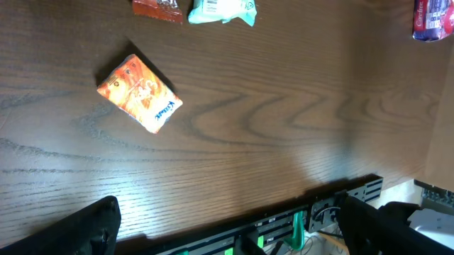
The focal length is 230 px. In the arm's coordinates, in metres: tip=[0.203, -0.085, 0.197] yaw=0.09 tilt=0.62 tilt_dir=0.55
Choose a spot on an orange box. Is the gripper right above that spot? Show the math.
Orange box: at (133, 88)
Where the gripper would land: (130, 126)
Gap right in the image: about 0.000 m
Gap up in the image: about 0.045 m
Image right, in the arm's axes = (cos(yaw), sin(yaw)) = (cos(0.09), sin(0.09)) = (0.996, 0.090)
Image up, in the arm's axes = (-sin(yaw), cos(yaw)) = (-0.090, 0.996)
Move = gap right * image right + gap up * image up = 0.000 * (0.996, 0.090) + 0.045 * (-0.090, 0.996) = (-0.004, 0.045) m
New position = tip + move = (0.203, -0.085) + (-0.004, 0.045) = (0.199, -0.040) m
Length of the move = sqrt((-0.004)^2 + 0.045^2) = 0.045 m
Lined up (within 0.02 m)? 0.045 >= 0.02, so no
